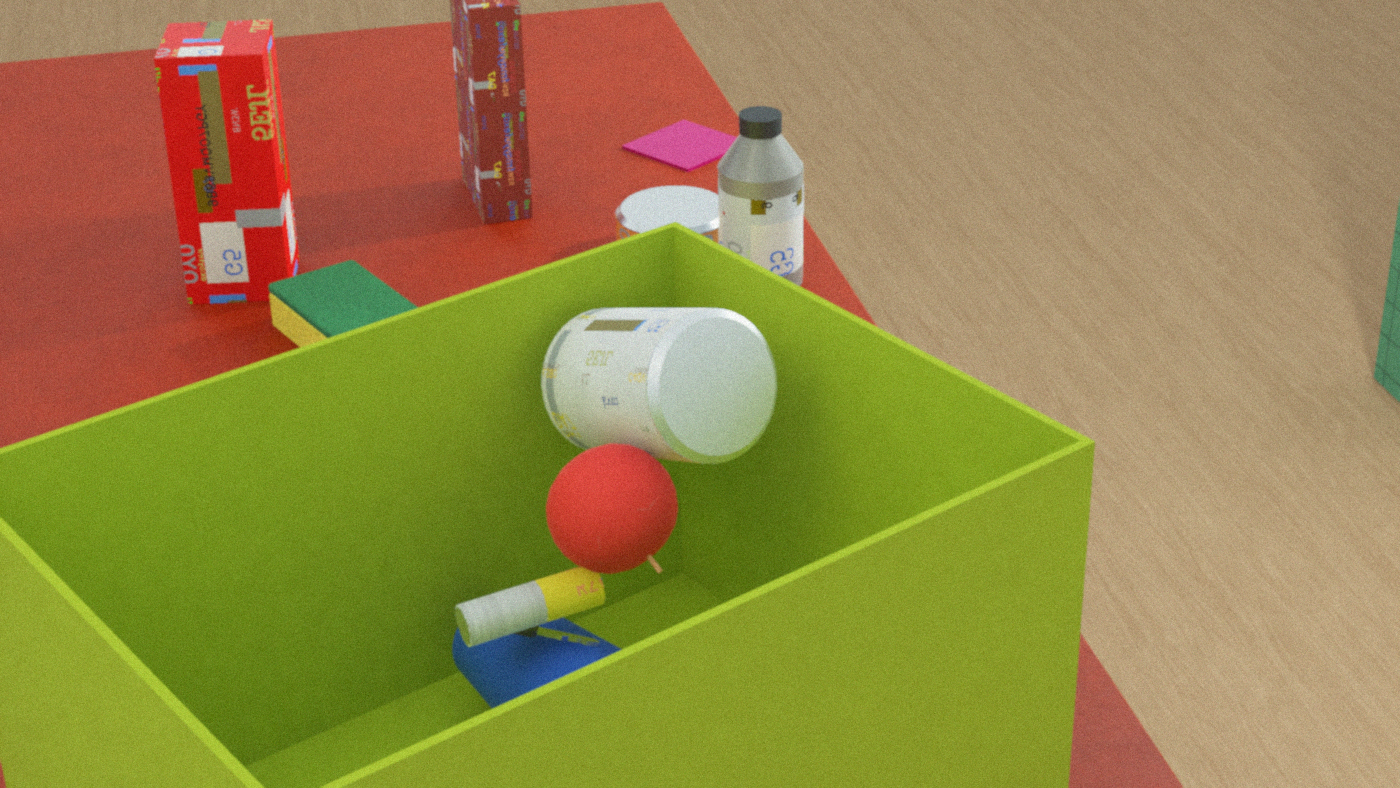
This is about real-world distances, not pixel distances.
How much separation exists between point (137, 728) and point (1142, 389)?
2.254m

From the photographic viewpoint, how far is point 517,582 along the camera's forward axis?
47.68 inches

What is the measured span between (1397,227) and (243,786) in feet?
7.727

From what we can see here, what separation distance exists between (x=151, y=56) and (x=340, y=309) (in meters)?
0.640

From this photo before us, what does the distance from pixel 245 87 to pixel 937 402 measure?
0.671 metres

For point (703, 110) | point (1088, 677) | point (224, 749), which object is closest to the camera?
point (224, 749)

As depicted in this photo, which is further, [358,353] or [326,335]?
[326,335]

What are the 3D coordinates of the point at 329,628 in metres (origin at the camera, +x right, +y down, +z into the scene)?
(-0.187, 0.118, 1.142)

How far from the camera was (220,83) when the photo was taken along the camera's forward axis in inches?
60.25

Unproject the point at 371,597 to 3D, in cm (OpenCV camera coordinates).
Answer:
(-16.7, 10.4, 115.1)

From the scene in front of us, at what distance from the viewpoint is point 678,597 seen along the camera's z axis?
1.268m

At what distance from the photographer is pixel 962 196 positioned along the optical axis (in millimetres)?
3523

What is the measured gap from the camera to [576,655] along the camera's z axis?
3.607 feet

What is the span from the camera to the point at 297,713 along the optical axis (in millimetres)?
1150

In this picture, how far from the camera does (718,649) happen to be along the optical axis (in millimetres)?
878

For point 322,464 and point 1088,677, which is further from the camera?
point 1088,677

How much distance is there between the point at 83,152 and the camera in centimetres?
185.9
